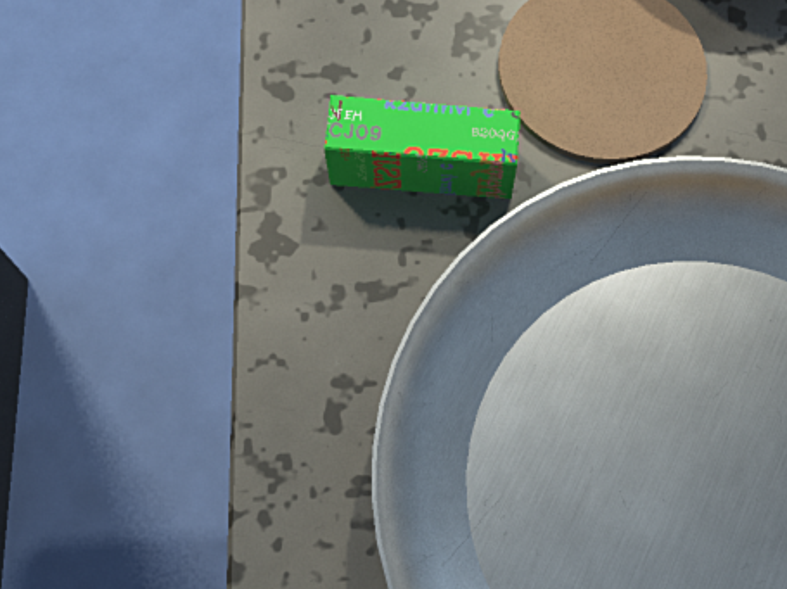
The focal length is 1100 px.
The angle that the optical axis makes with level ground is 69°.
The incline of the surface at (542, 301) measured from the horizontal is 23°.
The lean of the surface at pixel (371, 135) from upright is 90°.
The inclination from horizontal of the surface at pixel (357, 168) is 90°.
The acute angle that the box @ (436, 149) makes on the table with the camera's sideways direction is 5°.
